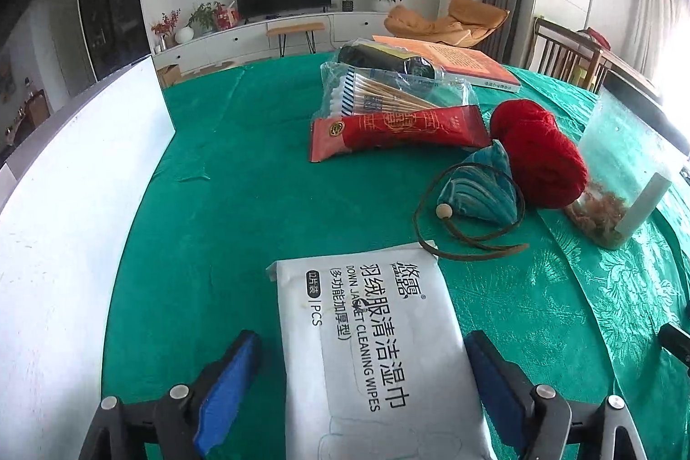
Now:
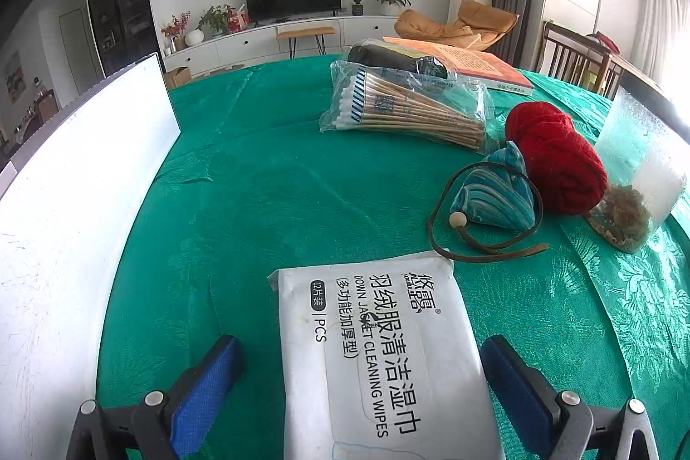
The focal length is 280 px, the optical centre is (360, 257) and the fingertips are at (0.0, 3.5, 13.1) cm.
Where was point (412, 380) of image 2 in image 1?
[400, 359]
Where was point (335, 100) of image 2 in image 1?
[325, 100]
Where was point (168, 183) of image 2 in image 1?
[166, 181]
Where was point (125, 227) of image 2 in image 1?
[126, 224]
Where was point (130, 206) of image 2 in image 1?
[130, 204]
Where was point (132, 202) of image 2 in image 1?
[131, 199]
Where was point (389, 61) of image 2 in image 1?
[377, 61]
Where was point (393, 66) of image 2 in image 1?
[381, 67]
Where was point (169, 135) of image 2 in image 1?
[165, 135]
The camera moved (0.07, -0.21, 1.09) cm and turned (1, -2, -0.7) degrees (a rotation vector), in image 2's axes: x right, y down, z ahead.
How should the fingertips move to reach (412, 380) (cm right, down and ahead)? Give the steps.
Match in image 1: (400, 359)
Lens distortion: too large to triangulate
Depth by eye ~ 8.6 cm
Right of the camera ~ 1.7 cm
Down from the camera ~ 4.1 cm
From the fingertips = (right, down, depth) - fingertips = (1.7, 4.1, 8.6) - (0.0, 3.5, 13.1) = (1.7, 0.6, -4.5) cm
Between the fingers? maybe
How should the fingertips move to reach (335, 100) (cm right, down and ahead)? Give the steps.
Match in image 1: (325, 100)
Lens distortion: too large to triangulate
Depth by eye ~ 20.1 cm
Right of the camera ~ -2.0 cm
Down from the camera ~ -12.7 cm
From the fingertips = (right, down, depth) - fingertips = (-2.0, -12.7, 20.1) - (0.0, 3.5, 13.1) = (-2.0, -16.2, 7.0) cm
Between the fingers? no
